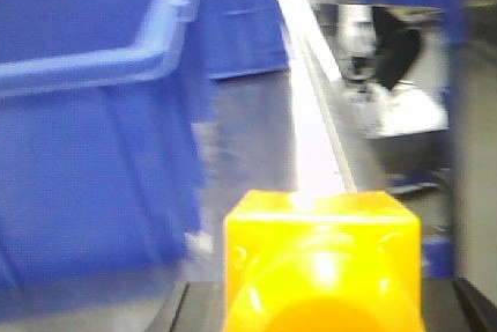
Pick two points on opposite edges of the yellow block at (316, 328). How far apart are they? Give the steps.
Actual size ≈ 3.0 cm
Opposite edges: (224, 328), (424, 328)
Size in pixels = 424 - 224 = 200 px
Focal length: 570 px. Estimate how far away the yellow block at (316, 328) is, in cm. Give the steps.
Depth = focal length × actual size / size in pixels = 570 × 3.0 / 200 = 8.6 cm
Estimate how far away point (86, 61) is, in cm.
34.8
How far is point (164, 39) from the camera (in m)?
0.372
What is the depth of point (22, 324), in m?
0.395
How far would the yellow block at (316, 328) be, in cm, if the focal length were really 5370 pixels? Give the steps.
Depth = focal length × actual size / size in pixels = 5370 × 3.0 / 200 = 80.5 cm
